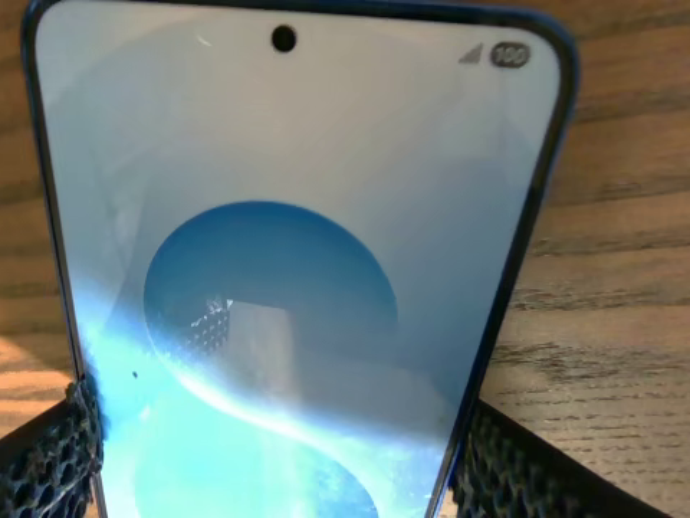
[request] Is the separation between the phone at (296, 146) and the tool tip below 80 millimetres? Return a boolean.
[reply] true
